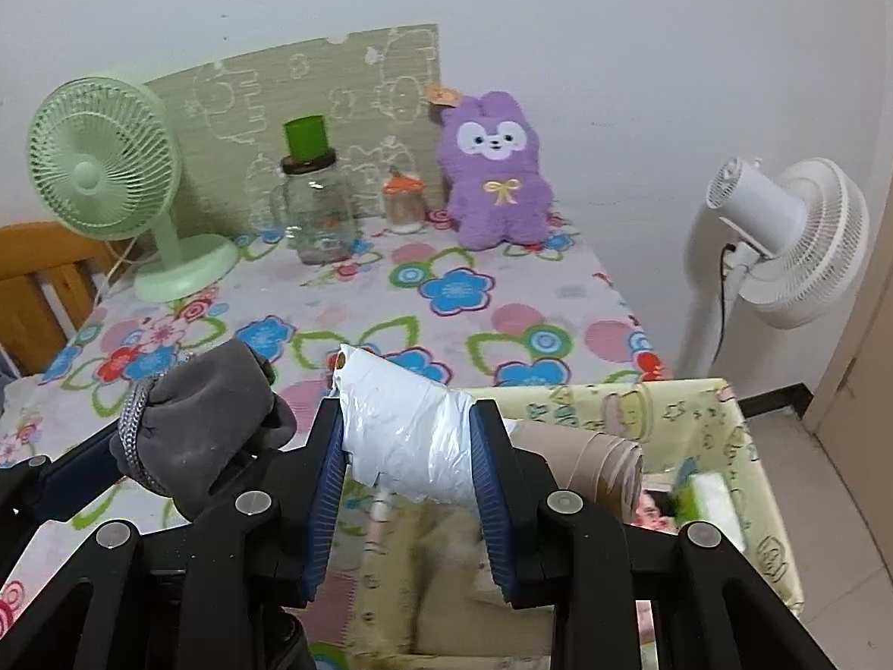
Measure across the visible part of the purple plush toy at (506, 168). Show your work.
True size ≈ 12.1 cm
Endpoints: (449, 180), (538, 162)
Apparent size = √((538 − 449)² + (180 − 162)²) = 91 px
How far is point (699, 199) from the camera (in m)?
0.717
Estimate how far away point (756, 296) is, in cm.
58.8
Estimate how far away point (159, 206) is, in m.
0.512
